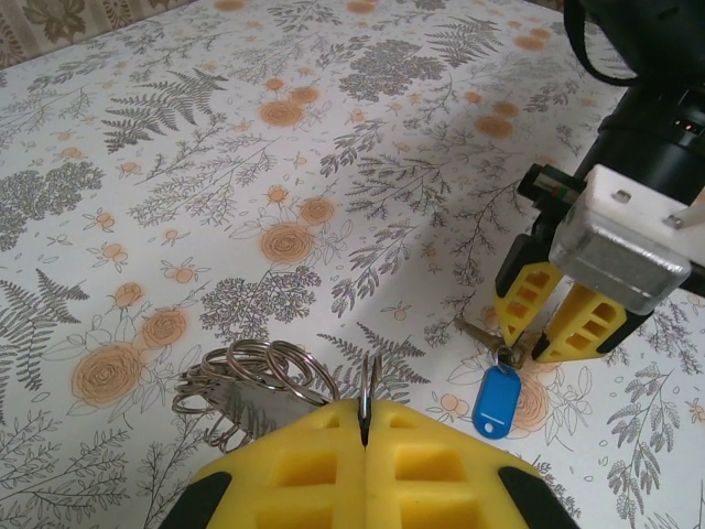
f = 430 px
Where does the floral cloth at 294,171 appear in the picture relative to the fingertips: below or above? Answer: Above.
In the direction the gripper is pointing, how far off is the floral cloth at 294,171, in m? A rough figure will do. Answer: Approximately 0.31 m.
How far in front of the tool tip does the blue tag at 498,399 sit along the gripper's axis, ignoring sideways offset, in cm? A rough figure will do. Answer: Approximately 13 cm.
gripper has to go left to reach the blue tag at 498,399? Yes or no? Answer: No.
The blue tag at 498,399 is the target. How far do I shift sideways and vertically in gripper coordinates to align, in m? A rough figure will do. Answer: 0.09 m to the right, 0.12 m down.
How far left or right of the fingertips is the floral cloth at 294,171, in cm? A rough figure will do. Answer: 6 cm to the left.
